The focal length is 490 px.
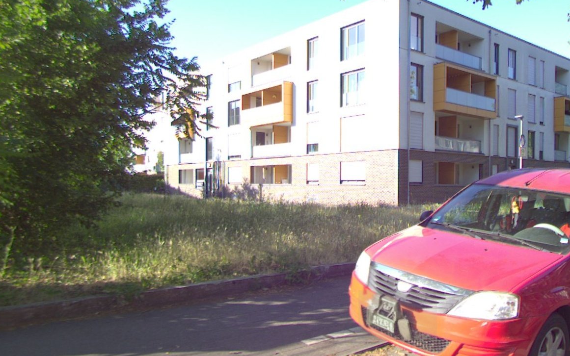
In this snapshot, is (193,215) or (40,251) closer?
(40,251)

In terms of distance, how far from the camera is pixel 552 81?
4072 cm

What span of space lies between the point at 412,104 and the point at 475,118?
8.40 metres

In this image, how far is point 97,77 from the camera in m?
10.4

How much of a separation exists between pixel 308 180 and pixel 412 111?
31.8ft

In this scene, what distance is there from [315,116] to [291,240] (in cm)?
2643

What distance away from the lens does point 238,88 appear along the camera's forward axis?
43.6 meters

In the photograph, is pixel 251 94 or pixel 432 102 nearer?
pixel 432 102

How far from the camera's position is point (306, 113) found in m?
35.9

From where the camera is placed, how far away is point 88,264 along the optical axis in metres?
7.48

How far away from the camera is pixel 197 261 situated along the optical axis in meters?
7.25

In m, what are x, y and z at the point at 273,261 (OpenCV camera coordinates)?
(-0.16, 1.21, 7.35)

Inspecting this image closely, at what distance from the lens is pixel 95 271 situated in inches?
263

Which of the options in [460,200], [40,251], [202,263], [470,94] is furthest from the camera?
[470,94]

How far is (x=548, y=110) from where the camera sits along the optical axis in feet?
132

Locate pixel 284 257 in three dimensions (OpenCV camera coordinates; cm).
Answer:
(-1, 119, 750)

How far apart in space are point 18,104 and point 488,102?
30.3m

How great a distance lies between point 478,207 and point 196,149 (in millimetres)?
46303

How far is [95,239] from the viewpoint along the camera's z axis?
10484 millimetres

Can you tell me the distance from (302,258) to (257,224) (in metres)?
2.41

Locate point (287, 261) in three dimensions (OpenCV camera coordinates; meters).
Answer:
(0.04, 1.22, 7.40)

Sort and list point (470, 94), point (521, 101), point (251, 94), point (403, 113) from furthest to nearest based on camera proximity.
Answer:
point (251, 94)
point (521, 101)
point (470, 94)
point (403, 113)

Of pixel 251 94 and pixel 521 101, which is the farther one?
pixel 251 94
